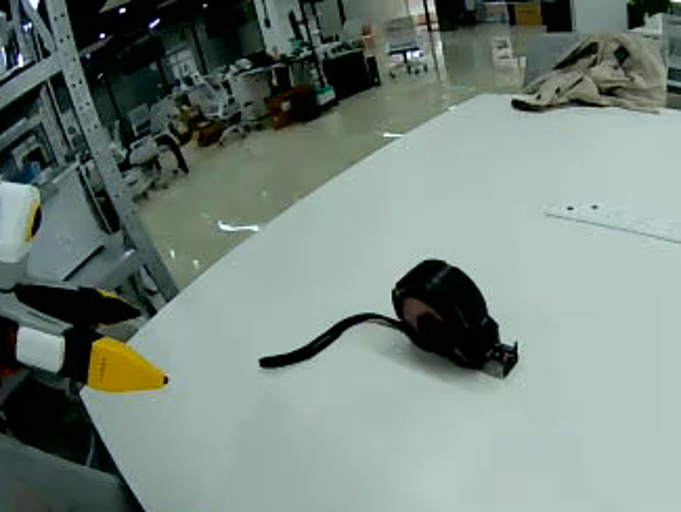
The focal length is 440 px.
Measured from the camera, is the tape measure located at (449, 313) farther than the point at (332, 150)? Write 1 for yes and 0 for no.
0
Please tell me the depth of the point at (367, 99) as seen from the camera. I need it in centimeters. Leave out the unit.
488.4
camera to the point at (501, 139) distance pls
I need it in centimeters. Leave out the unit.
81.6
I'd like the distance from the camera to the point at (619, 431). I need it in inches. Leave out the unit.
10.4
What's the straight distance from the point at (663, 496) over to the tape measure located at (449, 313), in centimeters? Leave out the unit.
22.0
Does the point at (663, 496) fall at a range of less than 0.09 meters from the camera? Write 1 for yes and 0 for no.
0
